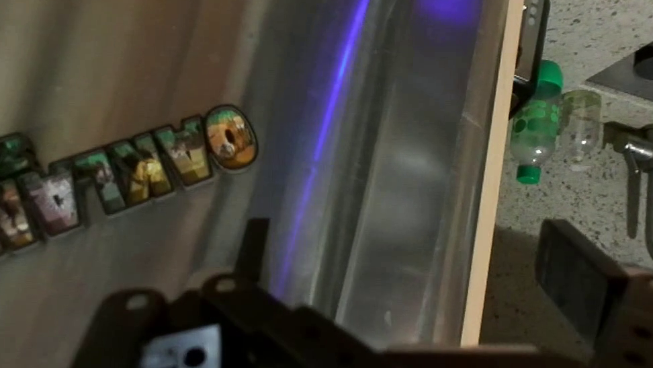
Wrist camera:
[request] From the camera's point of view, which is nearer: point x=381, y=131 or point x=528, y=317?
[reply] point x=381, y=131
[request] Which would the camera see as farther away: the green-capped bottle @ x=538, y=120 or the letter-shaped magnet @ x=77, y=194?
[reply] the green-capped bottle
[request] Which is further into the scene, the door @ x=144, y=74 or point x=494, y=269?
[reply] point x=494, y=269
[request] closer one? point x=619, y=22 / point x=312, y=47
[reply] point x=312, y=47
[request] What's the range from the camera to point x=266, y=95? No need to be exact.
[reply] 26 centimeters
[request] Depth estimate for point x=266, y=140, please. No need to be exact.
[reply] 25 centimeters
